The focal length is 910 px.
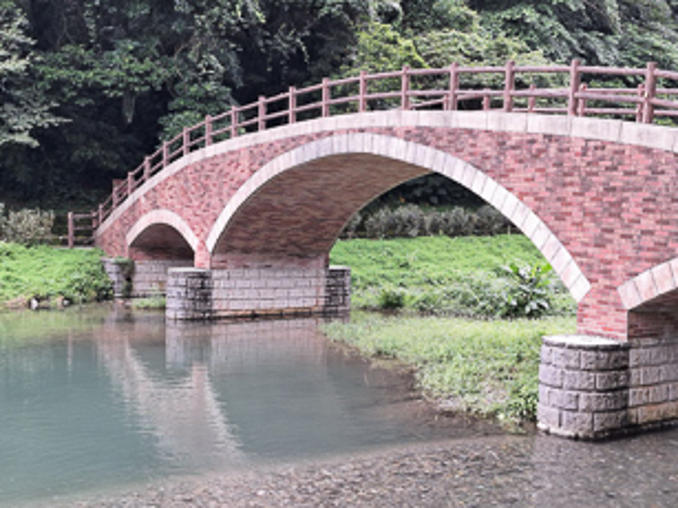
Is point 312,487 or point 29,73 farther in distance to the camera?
point 29,73

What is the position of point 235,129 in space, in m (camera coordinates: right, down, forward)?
(-2.32, -2.80, 20.52)

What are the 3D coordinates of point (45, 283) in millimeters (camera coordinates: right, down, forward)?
(-7491, 769, 23477)

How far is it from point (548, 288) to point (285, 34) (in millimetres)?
12285

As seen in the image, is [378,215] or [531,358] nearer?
[531,358]

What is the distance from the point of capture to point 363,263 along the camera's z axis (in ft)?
86.4

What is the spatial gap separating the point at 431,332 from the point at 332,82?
5135 mm

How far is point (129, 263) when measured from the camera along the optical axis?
24827 mm

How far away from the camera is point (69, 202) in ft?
97.7

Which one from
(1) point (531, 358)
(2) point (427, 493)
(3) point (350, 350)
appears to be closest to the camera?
(2) point (427, 493)

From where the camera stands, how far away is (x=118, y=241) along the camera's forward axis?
1012 inches

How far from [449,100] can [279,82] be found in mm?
17182

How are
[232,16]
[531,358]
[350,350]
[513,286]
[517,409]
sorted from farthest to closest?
[232,16] > [513,286] > [350,350] > [531,358] > [517,409]

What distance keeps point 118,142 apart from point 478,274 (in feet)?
41.9

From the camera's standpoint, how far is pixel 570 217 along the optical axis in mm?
11435

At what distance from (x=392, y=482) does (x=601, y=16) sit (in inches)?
1037

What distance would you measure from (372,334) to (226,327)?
381 cm

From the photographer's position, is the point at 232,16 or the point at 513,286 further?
the point at 232,16

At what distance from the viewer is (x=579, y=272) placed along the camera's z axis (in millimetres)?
11272

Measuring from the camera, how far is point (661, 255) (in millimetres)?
10259

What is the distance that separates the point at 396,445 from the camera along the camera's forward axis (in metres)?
10.2

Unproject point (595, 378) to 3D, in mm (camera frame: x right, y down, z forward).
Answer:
(2969, 1445, 10385)

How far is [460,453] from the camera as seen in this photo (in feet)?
32.3
